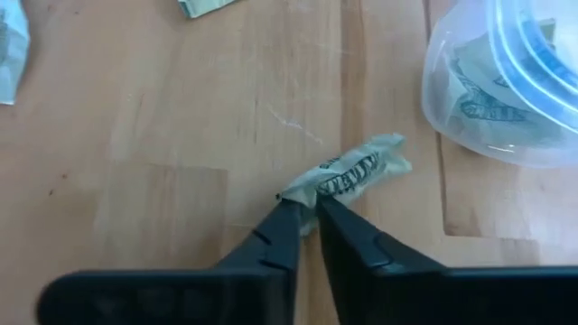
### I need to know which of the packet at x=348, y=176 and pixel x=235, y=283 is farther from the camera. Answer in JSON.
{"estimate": "packet at x=348, y=176"}

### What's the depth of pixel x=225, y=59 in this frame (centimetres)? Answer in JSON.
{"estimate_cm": 12.1}

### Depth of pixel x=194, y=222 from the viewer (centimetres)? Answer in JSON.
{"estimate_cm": 10.4}

